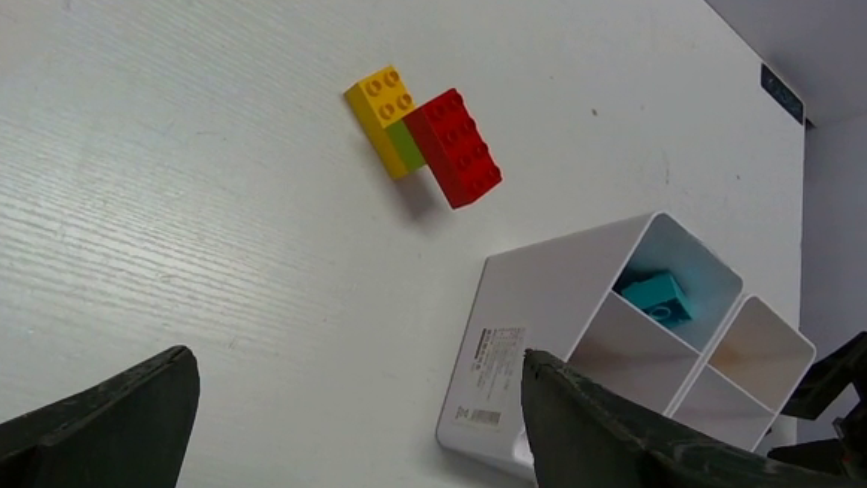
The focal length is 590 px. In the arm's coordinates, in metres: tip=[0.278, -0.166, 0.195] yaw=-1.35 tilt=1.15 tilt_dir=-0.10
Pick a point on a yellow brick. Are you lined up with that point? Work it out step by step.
Yellow brick: pixel (381, 100)
Going straight down, the gripper lands at: (164, 376)
Error right in the image ≈ 0.113 m
Error up in the image ≈ 0.170 m
Image right, in the arm's axes = (cos(yaw), sin(yaw)) = (cos(-1.35), sin(-1.35)) = (0.219, -0.976)
Image up, in the arm's axes = (-sin(yaw), cos(yaw)) = (0.976, 0.219)
Move = error right * image right + error up * image up = 0.113 * (0.219, -0.976) + 0.170 * (0.976, 0.219) = (0.191, -0.073) m
New position = tip + move = (0.278, -0.166) + (0.191, -0.073) = (0.469, -0.239) m
Distance to move = sqrt(0.191^2 + (-0.073)^2) = 0.204 m
Lined up (within 0.02 m)? 0.204 >= 0.02, so no
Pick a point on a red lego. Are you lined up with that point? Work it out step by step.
Red lego: pixel (440, 126)
Going straight down, the gripper lands at: (164, 376)
Error right in the image ≈ 0.130 m
Error up in the image ≈ 0.144 m
Image right, in the arm's axes = (cos(yaw), sin(yaw)) = (cos(-1.35), sin(-1.35)) = (0.219, -0.976)
Image up, in the arm's axes = (-sin(yaw), cos(yaw)) = (0.976, 0.219)
Move = error right * image right + error up * image up = 0.130 * (0.219, -0.976) + 0.144 * (0.976, 0.219) = (0.169, -0.095) m
New position = tip + move = (0.278, -0.166) + (0.169, -0.095) = (0.447, -0.261) m
Distance to move = sqrt(0.169^2 + (-0.095)^2) = 0.194 m
Lined up (within 0.02 m)? 0.194 >= 0.02, so no
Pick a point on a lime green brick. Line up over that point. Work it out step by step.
Lime green brick: pixel (400, 138)
Going straight down, the gripper lands at: (164, 376)
Error right in the image ≈ 0.123 m
Error up in the image ≈ 0.146 m
Image right, in the arm's axes = (cos(yaw), sin(yaw)) = (cos(-1.35), sin(-1.35)) = (0.219, -0.976)
Image up, in the arm's axes = (-sin(yaw), cos(yaw)) = (0.976, 0.219)
Move = error right * image right + error up * image up = 0.123 * (0.219, -0.976) + 0.146 * (0.976, 0.219) = (0.169, -0.088) m
New position = tip + move = (0.278, -0.166) + (0.169, -0.088) = (0.447, -0.254) m
Distance to move = sqrt(0.169^2 + (-0.088)^2) = 0.191 m
Lined up before the move (within 0.02 m)? 0.191 >= 0.02, so no
